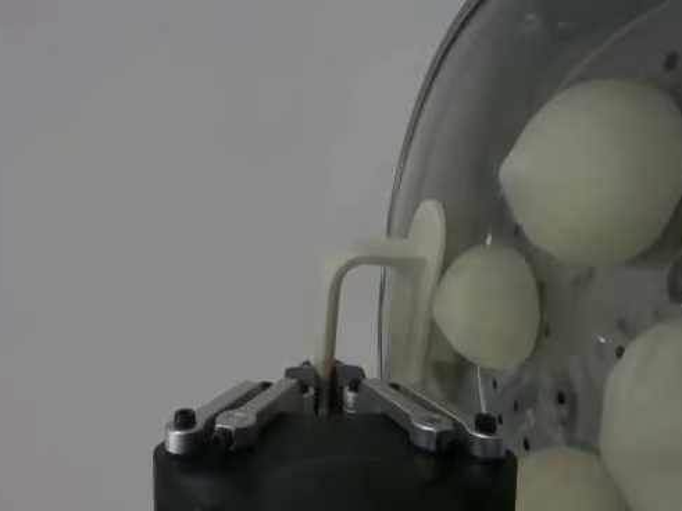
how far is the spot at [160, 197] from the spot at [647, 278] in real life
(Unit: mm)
392
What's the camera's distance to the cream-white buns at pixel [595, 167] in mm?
191
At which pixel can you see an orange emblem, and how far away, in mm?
not in view
